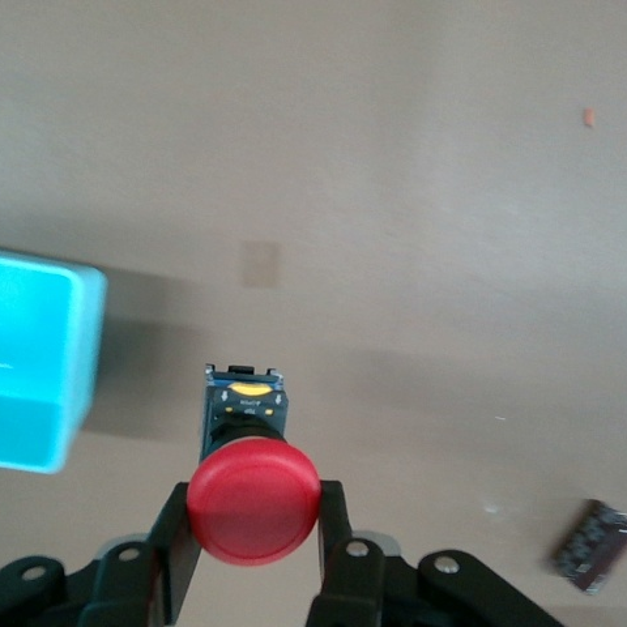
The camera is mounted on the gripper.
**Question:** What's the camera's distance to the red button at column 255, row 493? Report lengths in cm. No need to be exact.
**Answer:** 14 cm

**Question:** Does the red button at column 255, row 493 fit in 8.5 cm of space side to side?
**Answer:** yep

